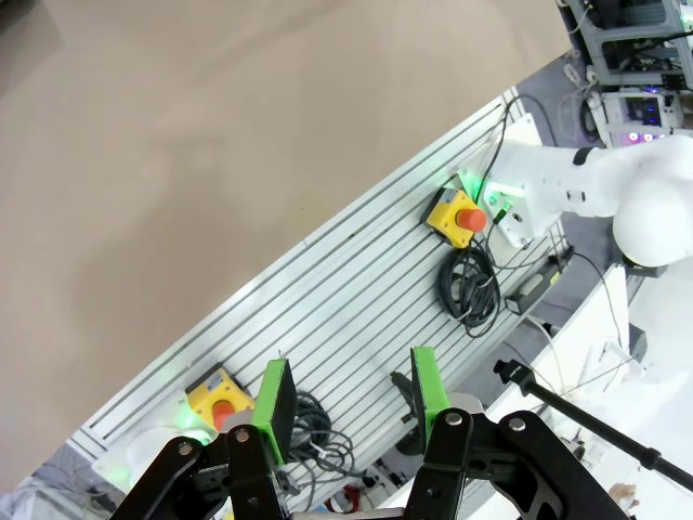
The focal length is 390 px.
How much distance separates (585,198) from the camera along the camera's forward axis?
1.742ft

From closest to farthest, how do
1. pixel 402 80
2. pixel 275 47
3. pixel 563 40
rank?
pixel 275 47 → pixel 402 80 → pixel 563 40

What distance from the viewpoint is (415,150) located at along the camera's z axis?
479mm

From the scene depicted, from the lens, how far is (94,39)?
0.945 feet

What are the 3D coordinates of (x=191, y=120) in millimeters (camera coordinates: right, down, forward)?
(-158, -146, 358)

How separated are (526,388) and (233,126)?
29.96 inches

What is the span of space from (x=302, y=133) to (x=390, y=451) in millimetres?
682

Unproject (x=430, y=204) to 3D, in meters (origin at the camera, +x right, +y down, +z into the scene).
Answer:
(0.144, -0.107, 0.669)

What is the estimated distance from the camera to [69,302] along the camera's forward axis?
34.2 centimetres

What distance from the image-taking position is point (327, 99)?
1.359 feet

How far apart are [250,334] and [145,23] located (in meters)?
0.454

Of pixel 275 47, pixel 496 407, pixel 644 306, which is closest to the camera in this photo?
pixel 275 47

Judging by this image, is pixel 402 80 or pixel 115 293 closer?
pixel 115 293

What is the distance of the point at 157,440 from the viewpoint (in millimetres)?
534

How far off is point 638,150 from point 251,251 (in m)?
0.577

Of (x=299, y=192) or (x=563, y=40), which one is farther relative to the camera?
(x=563, y=40)

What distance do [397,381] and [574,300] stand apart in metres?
2.048

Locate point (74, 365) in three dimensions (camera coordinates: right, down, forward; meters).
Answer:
(-0.306, 0.112, 0.355)

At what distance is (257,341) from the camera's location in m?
0.596

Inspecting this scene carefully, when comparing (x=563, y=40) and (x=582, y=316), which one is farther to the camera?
(x=582, y=316)

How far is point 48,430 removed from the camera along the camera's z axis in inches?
13.77

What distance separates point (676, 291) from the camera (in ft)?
7.419

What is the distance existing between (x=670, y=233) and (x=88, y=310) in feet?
2.298
